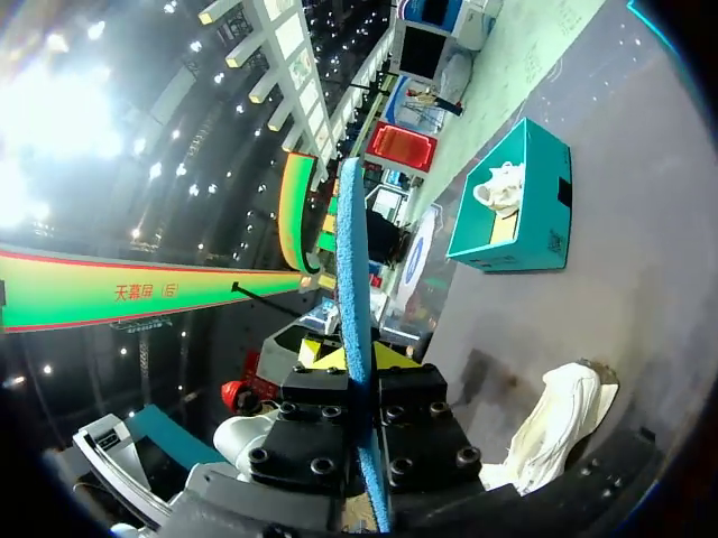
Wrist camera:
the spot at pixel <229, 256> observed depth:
6.7 m
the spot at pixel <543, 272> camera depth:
0.4 m
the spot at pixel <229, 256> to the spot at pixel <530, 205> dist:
7.8 m
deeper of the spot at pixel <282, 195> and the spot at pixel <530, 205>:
The spot at pixel <282, 195>
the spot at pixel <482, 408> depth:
0.4 m
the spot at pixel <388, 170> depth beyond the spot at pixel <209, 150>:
3.4 m
